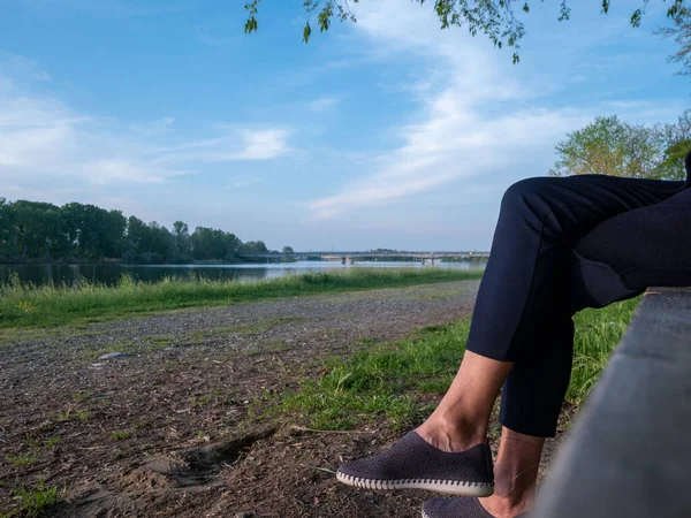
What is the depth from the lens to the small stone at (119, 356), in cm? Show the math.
Edges: (99, 357), (134, 353)
Physical span across the line of sight ≈ 36.1 cm
Span in the image = √((134 - 99)² + (357 - 353)²) = 35 px
Focal length ≈ 550 px
Depth = focal length · physical span / span in the image = 550 · 36.1 / 35 = 567.3 cm
